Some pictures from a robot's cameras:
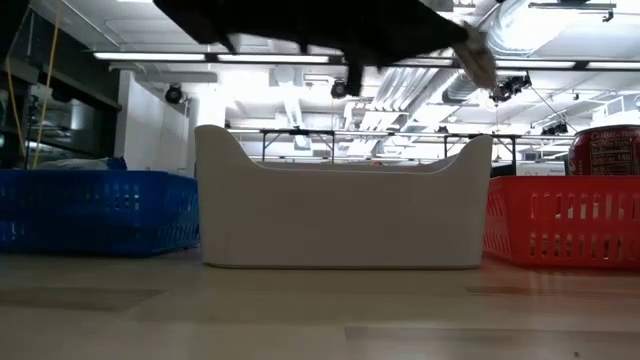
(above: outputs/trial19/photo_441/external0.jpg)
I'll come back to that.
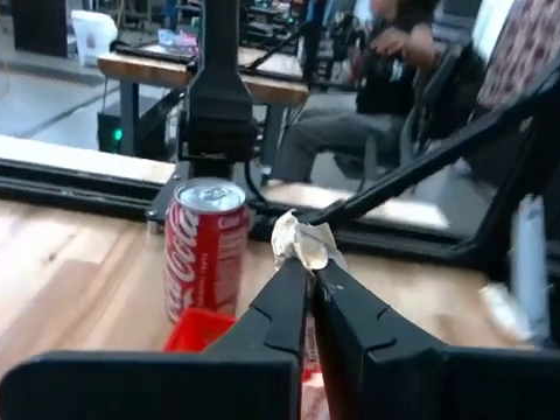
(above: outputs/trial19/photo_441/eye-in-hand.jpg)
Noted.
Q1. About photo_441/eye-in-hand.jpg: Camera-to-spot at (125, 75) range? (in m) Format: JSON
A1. {"estimate_m": 1.38}

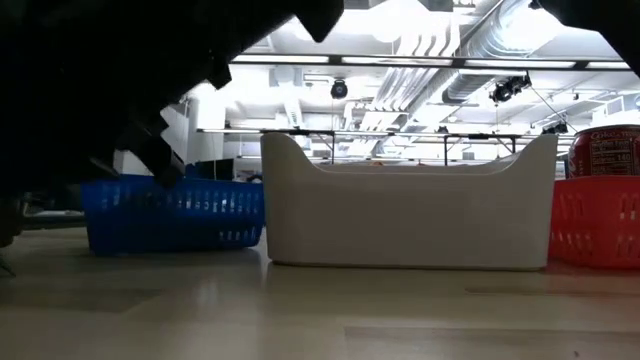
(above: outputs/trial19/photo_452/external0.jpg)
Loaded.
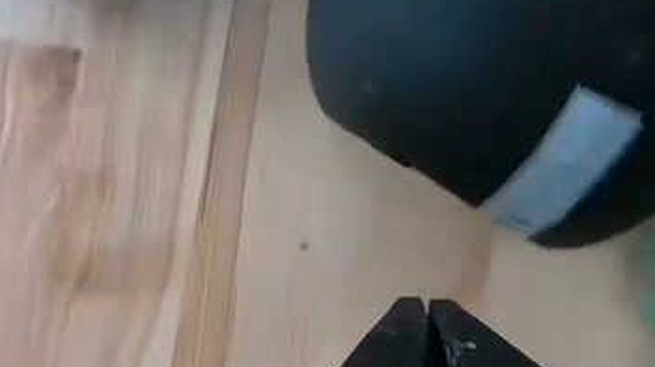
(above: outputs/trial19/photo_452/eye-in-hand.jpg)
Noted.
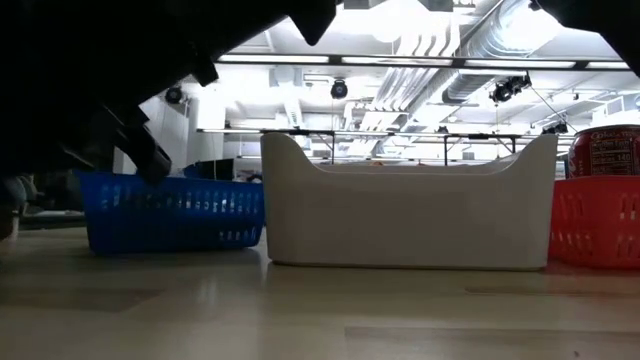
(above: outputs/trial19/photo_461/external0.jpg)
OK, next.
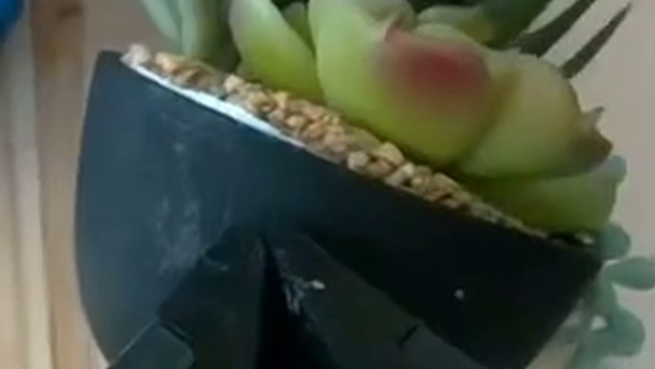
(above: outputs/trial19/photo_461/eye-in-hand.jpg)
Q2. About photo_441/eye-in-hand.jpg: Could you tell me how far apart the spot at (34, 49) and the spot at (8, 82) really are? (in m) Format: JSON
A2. {"estimate_m": 1.37}

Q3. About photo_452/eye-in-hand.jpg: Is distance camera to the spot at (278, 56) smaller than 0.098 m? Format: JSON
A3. {"estimate": false}

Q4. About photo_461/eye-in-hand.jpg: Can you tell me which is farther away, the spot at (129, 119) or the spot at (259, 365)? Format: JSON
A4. {"estimate": "spot at (129, 119)"}

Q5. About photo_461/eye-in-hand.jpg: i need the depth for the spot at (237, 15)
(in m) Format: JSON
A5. {"estimate_m": 0.14}

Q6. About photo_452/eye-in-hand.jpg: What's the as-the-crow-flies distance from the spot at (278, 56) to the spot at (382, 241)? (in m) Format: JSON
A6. {"estimate_m": 0.06}

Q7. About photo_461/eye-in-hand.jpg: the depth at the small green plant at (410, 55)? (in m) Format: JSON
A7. {"estimate_m": 0.12}

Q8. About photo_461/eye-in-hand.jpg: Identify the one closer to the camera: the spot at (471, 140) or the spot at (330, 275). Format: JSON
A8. {"estimate": "spot at (330, 275)"}

